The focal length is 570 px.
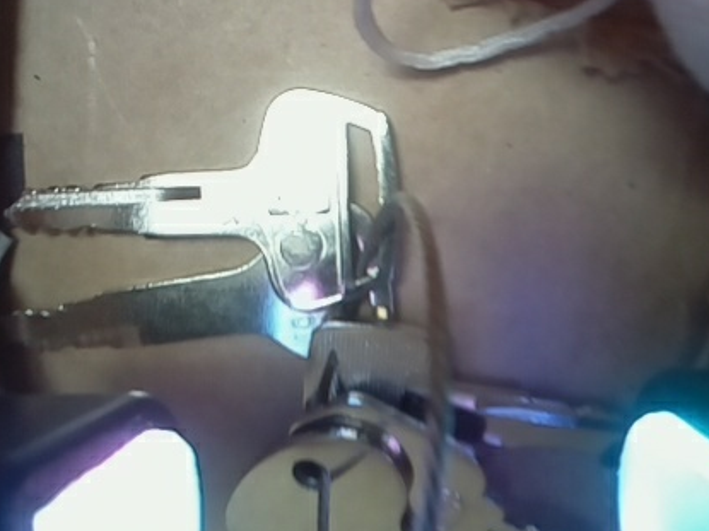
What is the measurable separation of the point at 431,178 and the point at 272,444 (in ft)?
0.153

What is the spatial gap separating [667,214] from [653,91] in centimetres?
1.6

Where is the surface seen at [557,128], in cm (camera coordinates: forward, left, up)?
(7.0, -2.6, 1.7)

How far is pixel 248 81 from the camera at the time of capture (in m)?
0.075

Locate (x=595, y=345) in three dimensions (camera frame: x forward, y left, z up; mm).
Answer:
(76, -33, -11)

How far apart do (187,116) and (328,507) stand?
0.061 metres

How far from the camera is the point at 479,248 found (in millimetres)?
75

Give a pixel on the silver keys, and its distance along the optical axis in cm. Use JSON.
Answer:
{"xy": [258, 243], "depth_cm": 7.9}

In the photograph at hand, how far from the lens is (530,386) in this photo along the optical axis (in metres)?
0.079

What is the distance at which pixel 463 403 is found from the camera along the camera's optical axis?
3.14 inches

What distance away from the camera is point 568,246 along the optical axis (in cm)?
7.3

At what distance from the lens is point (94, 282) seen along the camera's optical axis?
0.279 feet

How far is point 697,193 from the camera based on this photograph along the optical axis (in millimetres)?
69

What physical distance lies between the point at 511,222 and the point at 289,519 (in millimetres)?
56

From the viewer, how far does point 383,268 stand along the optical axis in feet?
0.255
